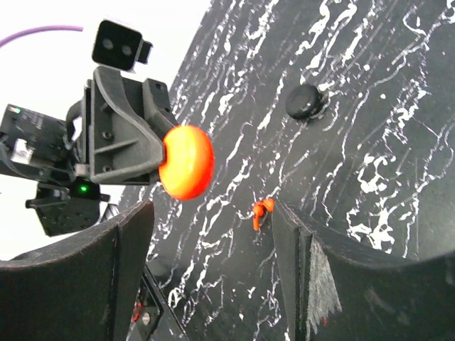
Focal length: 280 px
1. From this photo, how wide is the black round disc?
45 millimeters
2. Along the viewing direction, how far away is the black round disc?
363 millimeters
